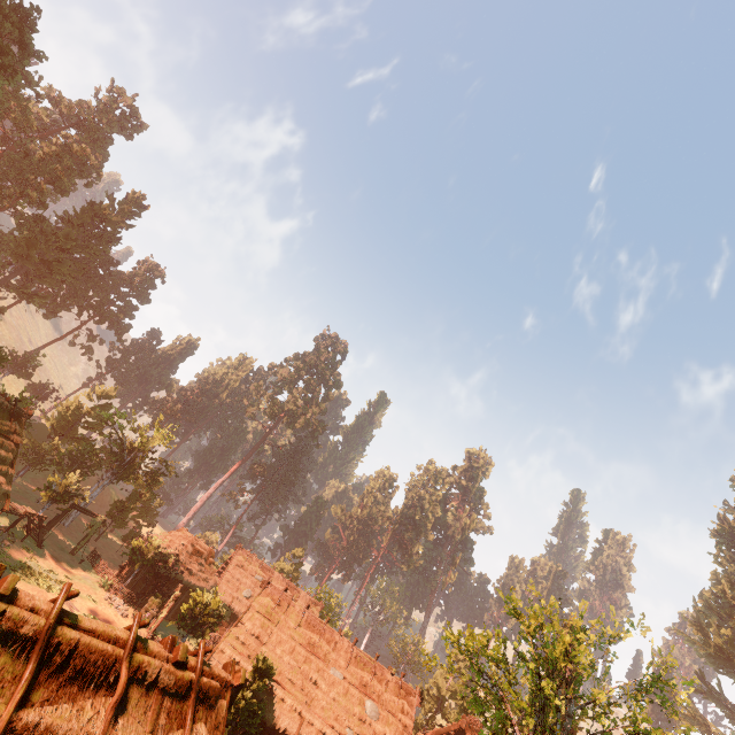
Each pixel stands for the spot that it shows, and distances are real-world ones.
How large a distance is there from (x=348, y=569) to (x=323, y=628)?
55.8 m

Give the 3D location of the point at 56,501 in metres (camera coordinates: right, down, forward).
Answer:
(-26.77, 11.53, 31.67)

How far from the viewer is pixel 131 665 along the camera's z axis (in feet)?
24.6

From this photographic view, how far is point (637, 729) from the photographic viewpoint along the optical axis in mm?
16594

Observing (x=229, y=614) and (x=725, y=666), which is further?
(x=725, y=666)

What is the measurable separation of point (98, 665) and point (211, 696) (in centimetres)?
308

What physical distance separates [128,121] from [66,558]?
2460 inches

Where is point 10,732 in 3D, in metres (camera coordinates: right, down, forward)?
(-5.50, 5.62, 5.67)

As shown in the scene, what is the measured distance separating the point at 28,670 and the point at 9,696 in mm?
337

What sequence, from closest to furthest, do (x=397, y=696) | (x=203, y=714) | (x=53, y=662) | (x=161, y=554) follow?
(x=53, y=662) < (x=203, y=714) < (x=397, y=696) < (x=161, y=554)

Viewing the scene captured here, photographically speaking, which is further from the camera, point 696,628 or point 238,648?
point 696,628

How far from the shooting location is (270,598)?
83.7ft

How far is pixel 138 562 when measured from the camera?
32.8m

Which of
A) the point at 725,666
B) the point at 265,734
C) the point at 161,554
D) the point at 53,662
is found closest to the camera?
the point at 53,662

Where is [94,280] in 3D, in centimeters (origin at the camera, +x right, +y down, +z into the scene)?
(-4275, -1359, 5759)

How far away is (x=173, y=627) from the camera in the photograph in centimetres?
3328

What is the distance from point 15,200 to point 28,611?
60.4 meters

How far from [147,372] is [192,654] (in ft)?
258

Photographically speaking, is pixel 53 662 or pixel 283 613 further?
pixel 283 613

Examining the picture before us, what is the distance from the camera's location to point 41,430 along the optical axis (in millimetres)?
49812

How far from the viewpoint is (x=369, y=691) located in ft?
75.4

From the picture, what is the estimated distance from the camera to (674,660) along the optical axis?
17.0 meters

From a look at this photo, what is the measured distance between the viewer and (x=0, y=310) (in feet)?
151
